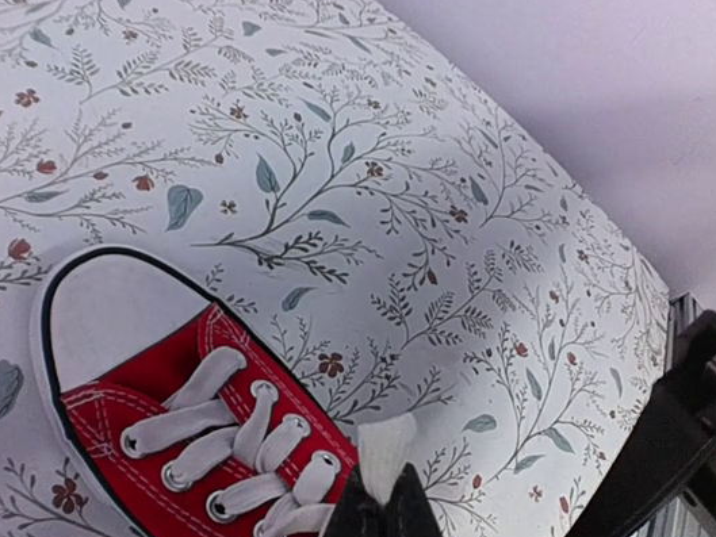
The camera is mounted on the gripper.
The distance between the lens and pixel [672, 0] is thirty-nine centimetres.
In this photo, of pixel [294, 88] and pixel [65, 344], the more distant one is pixel [294, 88].
In this photo, of pixel [427, 146] and pixel [198, 73], the more distant one is pixel [427, 146].
In this photo, of pixel [621, 157] and pixel [478, 314], the one closer to the camera is pixel [478, 314].
Pixel [198, 73] and pixel [621, 157] are fifty centimetres apart.
